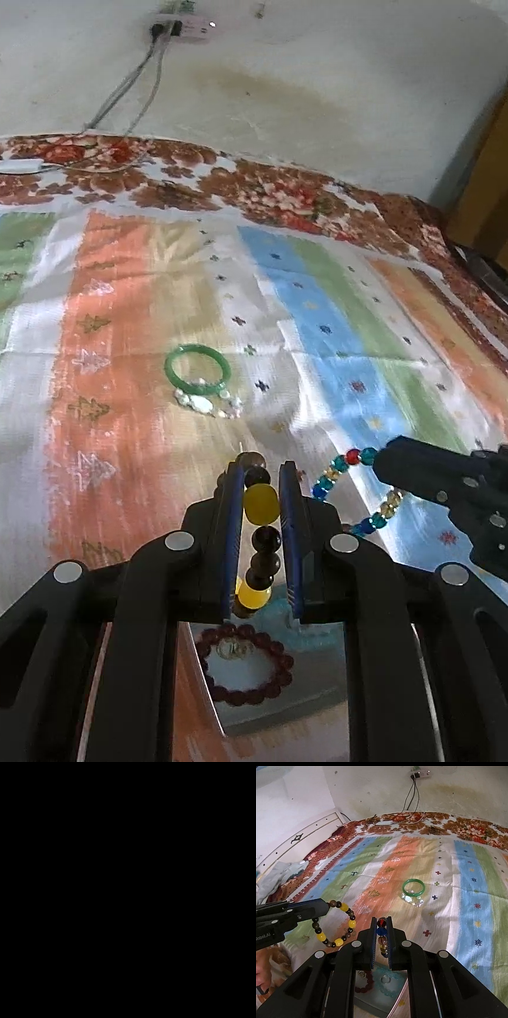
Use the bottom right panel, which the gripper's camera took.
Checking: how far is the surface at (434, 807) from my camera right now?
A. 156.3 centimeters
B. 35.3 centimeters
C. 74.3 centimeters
C.
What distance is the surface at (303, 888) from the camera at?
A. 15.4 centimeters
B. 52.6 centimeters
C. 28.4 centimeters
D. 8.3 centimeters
B.
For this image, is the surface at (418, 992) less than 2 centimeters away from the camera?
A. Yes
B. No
B.
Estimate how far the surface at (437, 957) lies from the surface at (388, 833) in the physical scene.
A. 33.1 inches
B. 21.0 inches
A.
